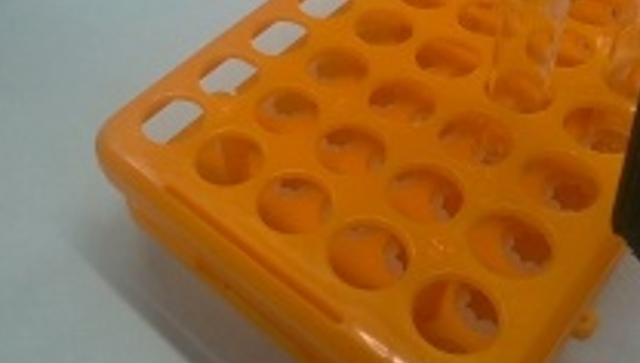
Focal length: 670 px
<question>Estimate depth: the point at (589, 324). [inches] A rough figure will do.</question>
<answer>7 in</answer>
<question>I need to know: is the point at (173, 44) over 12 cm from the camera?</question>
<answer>yes</answer>
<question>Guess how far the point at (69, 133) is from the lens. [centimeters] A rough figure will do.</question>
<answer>25 cm</answer>
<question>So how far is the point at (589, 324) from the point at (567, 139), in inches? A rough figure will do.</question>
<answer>2 in</answer>
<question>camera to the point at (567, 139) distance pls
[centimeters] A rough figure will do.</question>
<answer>18 cm</answer>
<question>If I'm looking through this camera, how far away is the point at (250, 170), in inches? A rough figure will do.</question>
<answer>7 in</answer>
